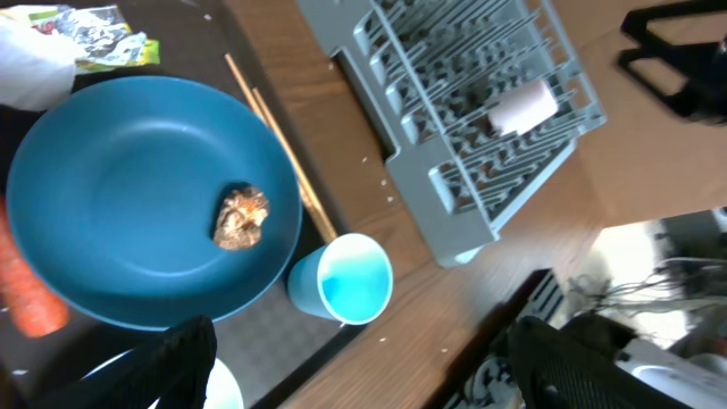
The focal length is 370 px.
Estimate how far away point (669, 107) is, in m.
0.331
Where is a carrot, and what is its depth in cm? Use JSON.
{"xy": [39, 310], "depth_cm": 23.7}
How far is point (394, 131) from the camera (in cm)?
45.3
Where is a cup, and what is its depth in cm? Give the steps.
Pixel: (342, 277)
Edge pixels: (302, 309), (387, 259)
Apparent size = √((387 − 302)² + (309 − 259)²) = 99 px
True size ≈ 9.2 cm
Distance = focal length × true size / apparent size = 370 × 9.2 / 99 = 34.4 cm
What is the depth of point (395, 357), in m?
0.425
